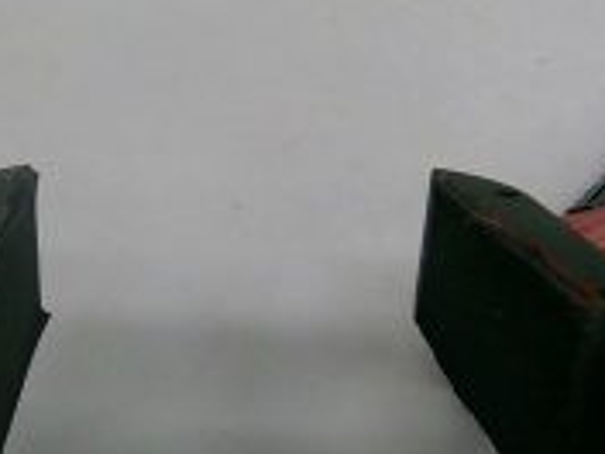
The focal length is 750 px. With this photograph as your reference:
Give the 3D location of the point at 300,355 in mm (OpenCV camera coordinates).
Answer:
(-1, 22, 132)

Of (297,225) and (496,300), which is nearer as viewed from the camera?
(496,300)

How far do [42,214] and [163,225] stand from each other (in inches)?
0.92

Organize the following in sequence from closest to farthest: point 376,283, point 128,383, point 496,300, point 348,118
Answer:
point 496,300 → point 128,383 → point 376,283 → point 348,118

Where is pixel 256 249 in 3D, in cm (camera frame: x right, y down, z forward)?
(-0.9, 0.4, 14.3)

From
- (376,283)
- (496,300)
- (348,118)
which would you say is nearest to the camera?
(496,300)

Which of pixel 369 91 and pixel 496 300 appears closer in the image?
pixel 496 300

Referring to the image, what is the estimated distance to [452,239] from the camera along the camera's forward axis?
98 millimetres

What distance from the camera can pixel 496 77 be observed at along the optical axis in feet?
0.623

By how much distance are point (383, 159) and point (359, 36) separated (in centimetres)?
4.2

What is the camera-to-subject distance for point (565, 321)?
7.8 cm

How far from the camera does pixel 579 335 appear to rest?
0.076 metres

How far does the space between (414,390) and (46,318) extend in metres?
0.064

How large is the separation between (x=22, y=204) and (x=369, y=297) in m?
0.075

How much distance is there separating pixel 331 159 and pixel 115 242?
51mm

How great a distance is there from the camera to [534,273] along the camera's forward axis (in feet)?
0.271

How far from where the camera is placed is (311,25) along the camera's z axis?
0.189 m

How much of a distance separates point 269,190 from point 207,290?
0.028 meters

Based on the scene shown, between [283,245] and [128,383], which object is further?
[283,245]

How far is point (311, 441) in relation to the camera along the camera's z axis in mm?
123

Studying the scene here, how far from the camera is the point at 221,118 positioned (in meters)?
0.163

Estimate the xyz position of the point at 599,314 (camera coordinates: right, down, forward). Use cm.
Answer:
(2.7, 0.8, 7.5)

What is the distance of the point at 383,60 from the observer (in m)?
0.186
